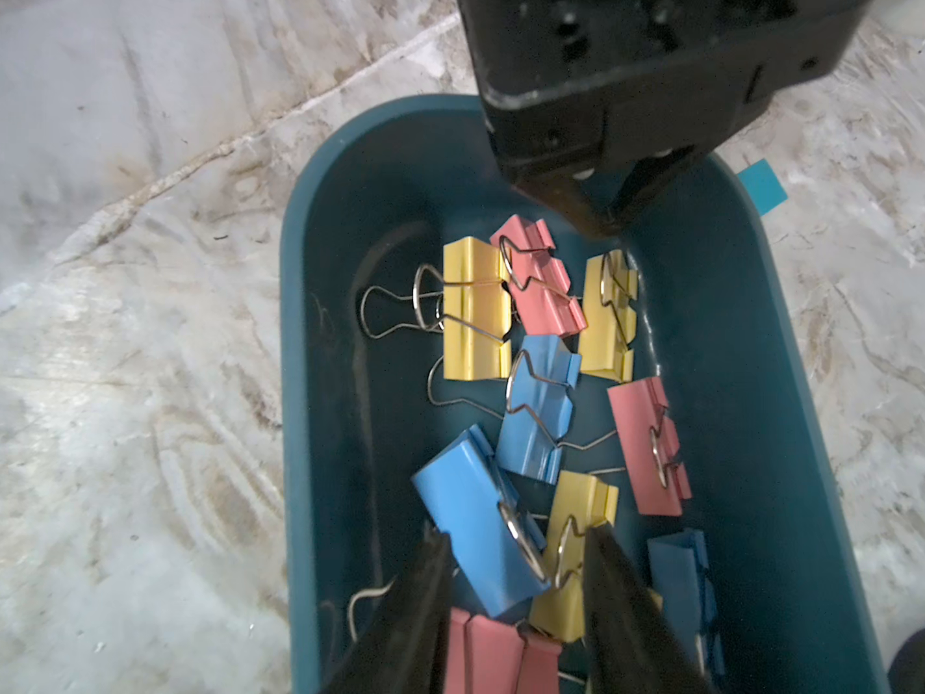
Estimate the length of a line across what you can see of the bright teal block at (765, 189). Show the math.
Real size ~ 2.4 cm
Edge pixels: (751, 165), (775, 207)
Size in pixels = sqrt((775 - 751)**2 + (207 - 165)**2) = 48 px
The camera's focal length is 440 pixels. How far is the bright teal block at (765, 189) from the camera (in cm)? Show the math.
Depth = focal length * real size / size in pixels = 440 * 2.4 / 48 = 22.0 cm
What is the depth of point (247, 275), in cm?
16.7
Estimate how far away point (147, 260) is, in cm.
15.8
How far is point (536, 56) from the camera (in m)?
0.074
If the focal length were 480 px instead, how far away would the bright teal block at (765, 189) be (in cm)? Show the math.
Depth = focal length * real size / size in pixels = 480 * 2.4 / 48 = 24.0 cm
